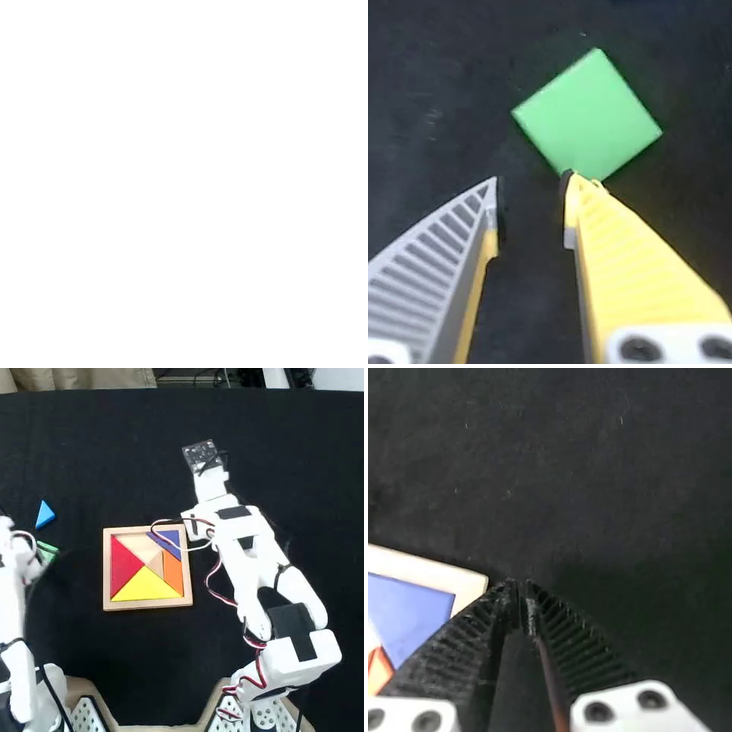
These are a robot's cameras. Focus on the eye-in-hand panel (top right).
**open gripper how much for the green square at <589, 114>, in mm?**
35 mm

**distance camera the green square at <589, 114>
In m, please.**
0.153 m

